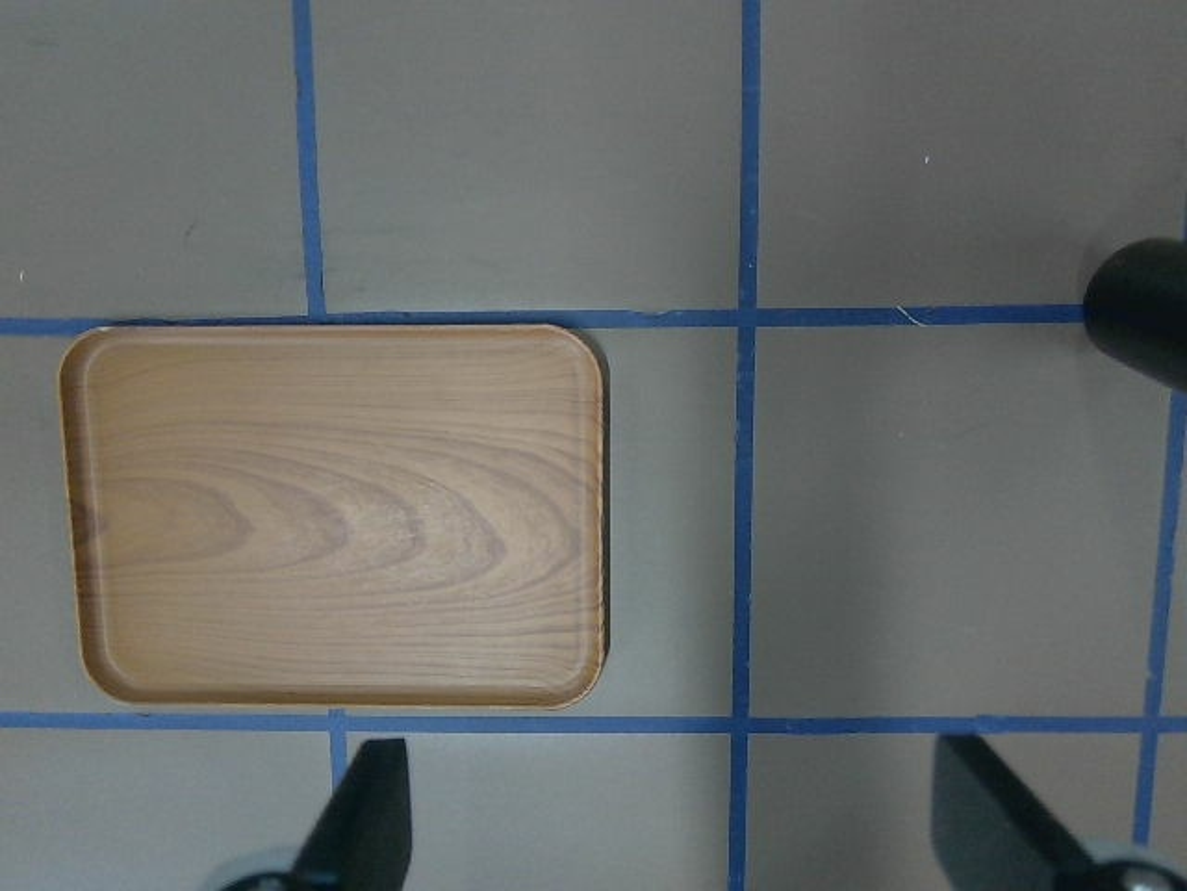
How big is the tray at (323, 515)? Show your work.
Actual size ≈ 31.1 cm
Opposite edges: (73, 518), (602, 515)
Size in the image = √((602 − 73)² + (518 − 515)²) = 529 px
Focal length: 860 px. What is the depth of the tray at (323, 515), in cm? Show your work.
Distance from the camera = focal length × actual size / size in the image = 860 × 31.1 / 529 = 50.6 cm
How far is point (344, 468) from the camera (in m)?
0.50
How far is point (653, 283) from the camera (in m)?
0.48
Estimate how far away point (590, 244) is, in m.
0.48
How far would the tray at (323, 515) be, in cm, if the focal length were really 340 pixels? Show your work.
Distance from the camera = focal length × actual size / size in the image = 340 × 31.1 / 529 = 20.0 cm
